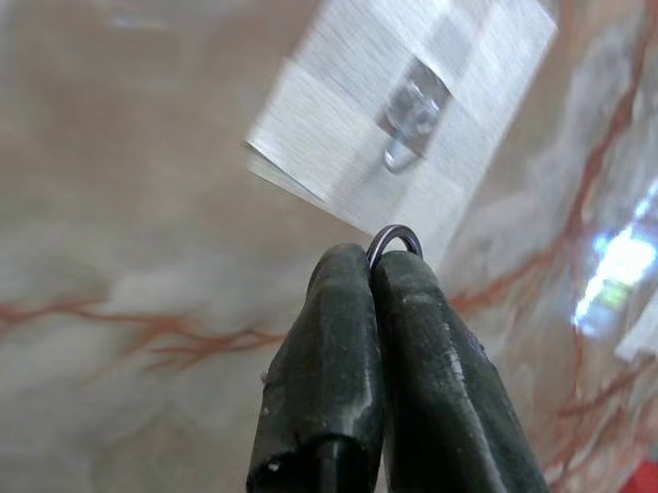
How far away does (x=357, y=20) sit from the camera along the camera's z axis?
0.122 metres

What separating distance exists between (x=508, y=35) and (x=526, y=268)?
4.52 inches

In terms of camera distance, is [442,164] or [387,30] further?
[442,164]

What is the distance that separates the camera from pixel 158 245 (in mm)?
112

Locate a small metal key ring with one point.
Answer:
(396,241)

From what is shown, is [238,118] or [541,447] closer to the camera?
[238,118]

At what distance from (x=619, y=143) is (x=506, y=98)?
0.095 m

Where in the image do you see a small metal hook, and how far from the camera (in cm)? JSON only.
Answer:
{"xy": [411, 117], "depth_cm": 14.1}

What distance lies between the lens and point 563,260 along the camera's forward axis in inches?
8.87

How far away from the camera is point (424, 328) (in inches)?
2.48

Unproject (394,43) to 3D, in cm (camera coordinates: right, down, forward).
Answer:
(2.1, -6.1, 12.9)

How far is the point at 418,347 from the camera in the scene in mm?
61

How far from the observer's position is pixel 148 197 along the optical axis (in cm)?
10.6

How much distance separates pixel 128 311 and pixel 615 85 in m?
0.223

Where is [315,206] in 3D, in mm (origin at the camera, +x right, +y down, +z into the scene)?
(-4, -10, 127)

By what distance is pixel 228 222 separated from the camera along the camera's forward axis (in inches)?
4.66

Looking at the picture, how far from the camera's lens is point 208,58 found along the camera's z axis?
4.01 inches

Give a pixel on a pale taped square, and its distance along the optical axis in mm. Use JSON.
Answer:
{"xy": [339, 62], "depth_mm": 124}

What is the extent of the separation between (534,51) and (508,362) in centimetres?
16.4

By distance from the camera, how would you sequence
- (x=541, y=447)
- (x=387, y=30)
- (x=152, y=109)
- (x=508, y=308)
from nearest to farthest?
(x=152, y=109), (x=387, y=30), (x=508, y=308), (x=541, y=447)
